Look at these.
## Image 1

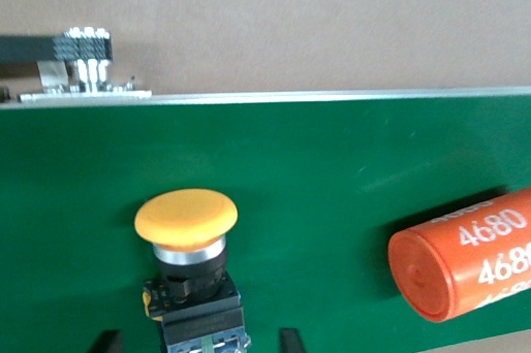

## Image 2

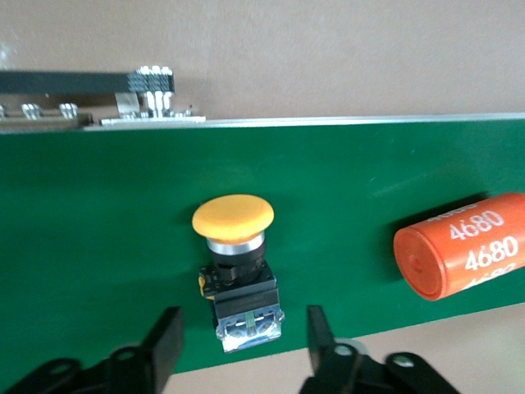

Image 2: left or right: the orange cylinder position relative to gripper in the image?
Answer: right
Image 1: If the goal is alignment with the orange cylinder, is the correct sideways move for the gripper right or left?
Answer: right
